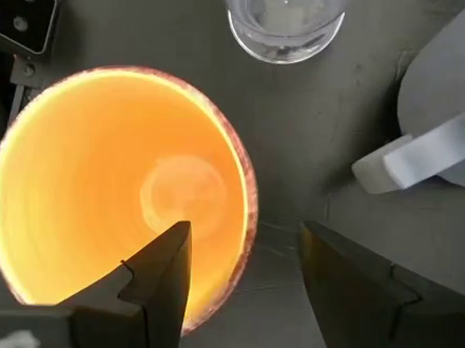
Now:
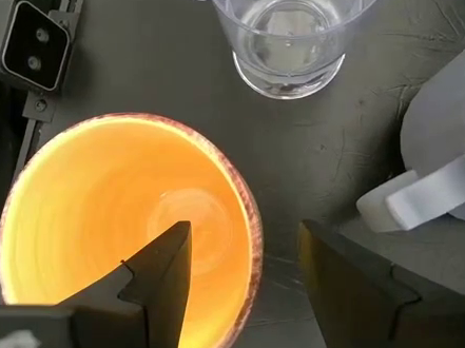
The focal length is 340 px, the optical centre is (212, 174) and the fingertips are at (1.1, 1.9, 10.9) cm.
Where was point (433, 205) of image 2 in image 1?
[430, 162]
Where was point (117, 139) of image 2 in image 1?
[108, 96]
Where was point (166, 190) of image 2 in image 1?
[160, 156]
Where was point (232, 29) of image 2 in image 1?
out of view
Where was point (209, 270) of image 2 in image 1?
[203, 237]
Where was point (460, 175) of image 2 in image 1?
[458, 132]
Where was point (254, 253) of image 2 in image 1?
[249, 223]
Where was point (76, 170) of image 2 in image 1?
[66, 132]
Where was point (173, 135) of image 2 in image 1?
[168, 90]
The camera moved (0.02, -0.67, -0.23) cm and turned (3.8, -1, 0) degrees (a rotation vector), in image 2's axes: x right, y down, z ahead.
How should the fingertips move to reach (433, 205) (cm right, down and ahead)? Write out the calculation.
In image 1: (430, 162)
Lens distortion: small
With the camera's turn undone = (430, 162) rotated by (-3.8, 1, 0) degrees = (438, 185)
Parallax in y = 185 - 205 = -20 px
Pixels from centre = 185 - 174 = 11 px
Depth = (focal length * move down - pixels from centre * move ahead) / parallax = (340 * (-0.67) - 11 * (-0.23)) / (-20) = (-227.8 - (-2.53)) / (-20) = -225.27 / (-20) = 11.3 cm
Right of the camera = (x - centre x) * depth / focal length = (433 - 212) * 11.3 / 340 = 7.3 cm
Down from the camera = (y - centre y) * depth / focal length = (205 - 174) * 11.3 / 340 = 1.0 cm
Offset = (right, down, depth) - fingertips = (7.3, 1.0, 11.3) - (1.1, 1.9, 10.9) = (6.2, -0.9, 0.4) cm
Between the fingers? no
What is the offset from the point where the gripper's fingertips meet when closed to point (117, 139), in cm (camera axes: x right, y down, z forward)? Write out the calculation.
In image 1: (108, 96)
Lens distortion: small
With the camera's turn undone = (108, 96) rotated by (-3.8, 1, 0) degrees = (116, 120)
Parallax in y = 120 - 139 = -19 px
Pixels from centre = 120 - 174 = -54 px
Depth = (focal length * move down - pixels from centre * move ahead) / parallax = (340 * (-0.67) - (-54) * (-0.23)) / (-19) = (-227.8 - 12.42) / (-19) = -240.22 / (-19) = 12.6 cm
Right of the camera = (x - centre x) * depth / focal length = (117 - 212) * 12.6 / 340 = -3.5 cm
Down from the camera = (y - centre y) * depth / focal length = (139 - 174) * 12.6 / 340 = -1.3 cm
Offset = (right, down, depth) - fingertips = (-3.5, -1.3, 12.6) - (1.1, 1.9, 10.9) = (-4.6, -3.2, 1.7) cm
Between the fingers? no
